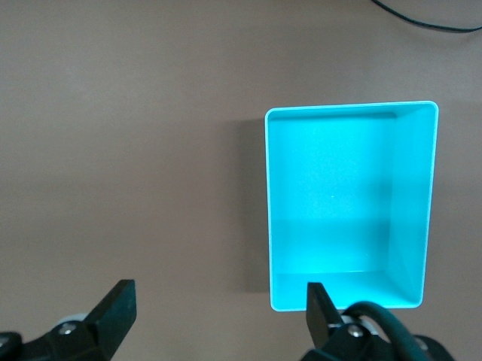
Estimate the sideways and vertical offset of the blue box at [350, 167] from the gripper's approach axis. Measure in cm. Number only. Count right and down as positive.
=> [+20.5, -4.4]
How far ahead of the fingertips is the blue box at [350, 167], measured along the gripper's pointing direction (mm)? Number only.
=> 358
